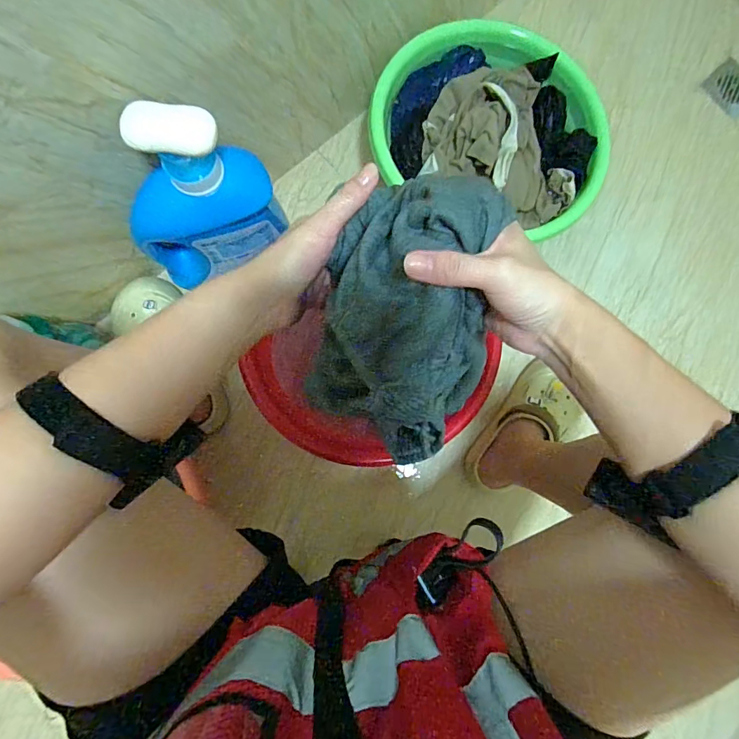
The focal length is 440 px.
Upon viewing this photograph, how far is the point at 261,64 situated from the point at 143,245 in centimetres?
26.8

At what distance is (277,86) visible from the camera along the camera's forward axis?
595 mm

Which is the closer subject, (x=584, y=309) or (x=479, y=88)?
(x=584, y=309)

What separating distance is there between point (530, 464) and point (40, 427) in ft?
1.97

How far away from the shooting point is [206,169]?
19.62 inches

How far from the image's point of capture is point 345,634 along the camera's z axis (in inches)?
13.77

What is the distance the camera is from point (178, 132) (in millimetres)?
447

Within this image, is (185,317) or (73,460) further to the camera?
(185,317)

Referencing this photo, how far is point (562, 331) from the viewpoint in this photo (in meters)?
0.27

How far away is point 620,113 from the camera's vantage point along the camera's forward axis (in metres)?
0.79

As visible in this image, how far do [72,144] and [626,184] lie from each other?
81.6 centimetres

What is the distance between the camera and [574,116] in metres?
0.67

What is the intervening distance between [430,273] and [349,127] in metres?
0.63

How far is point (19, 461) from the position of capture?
22.0cm

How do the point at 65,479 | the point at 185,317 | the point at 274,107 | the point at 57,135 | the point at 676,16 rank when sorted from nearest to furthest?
the point at 65,479, the point at 185,317, the point at 57,135, the point at 274,107, the point at 676,16

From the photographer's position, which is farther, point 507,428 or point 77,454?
point 507,428

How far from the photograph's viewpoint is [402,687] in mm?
281

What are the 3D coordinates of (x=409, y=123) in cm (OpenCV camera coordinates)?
(6.4, -37.6, 67.6)

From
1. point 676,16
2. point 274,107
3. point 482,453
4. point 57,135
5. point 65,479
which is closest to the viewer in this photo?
point 65,479

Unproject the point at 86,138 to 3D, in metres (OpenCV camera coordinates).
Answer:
(-0.280, -0.231, 0.463)

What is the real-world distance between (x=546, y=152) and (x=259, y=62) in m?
0.42

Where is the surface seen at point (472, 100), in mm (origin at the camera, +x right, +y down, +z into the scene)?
(150, -387, 631)

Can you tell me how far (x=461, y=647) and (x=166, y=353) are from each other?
306 mm
